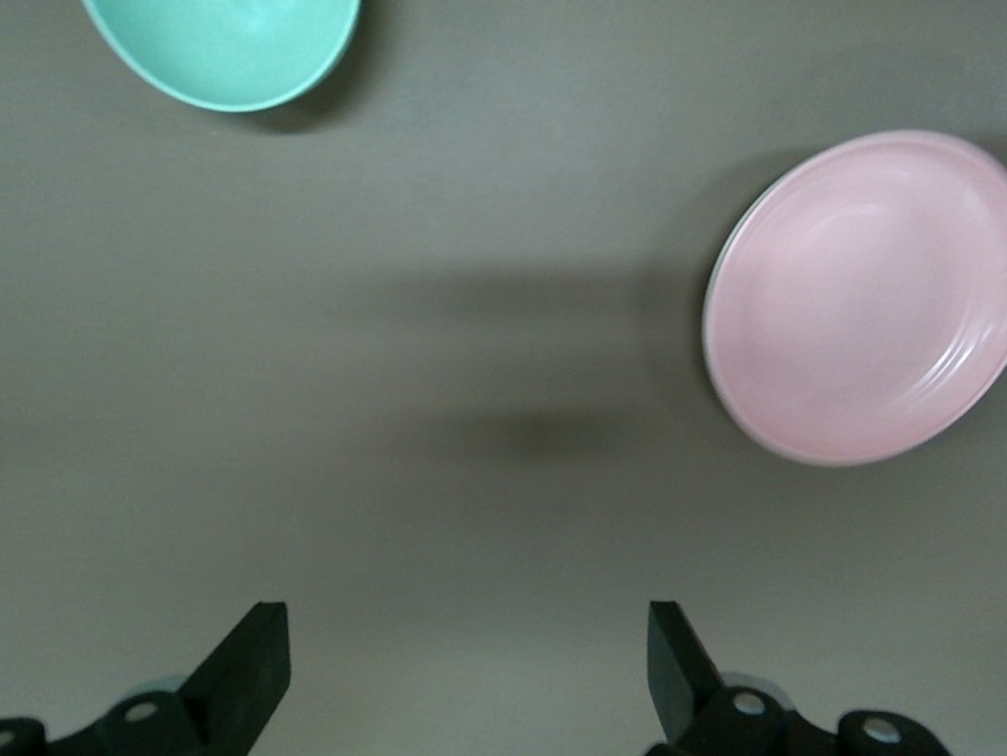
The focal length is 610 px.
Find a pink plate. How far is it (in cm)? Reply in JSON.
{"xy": [855, 318], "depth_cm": 37.8}
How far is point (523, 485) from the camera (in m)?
0.427
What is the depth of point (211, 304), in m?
0.390
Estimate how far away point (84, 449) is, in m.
0.420
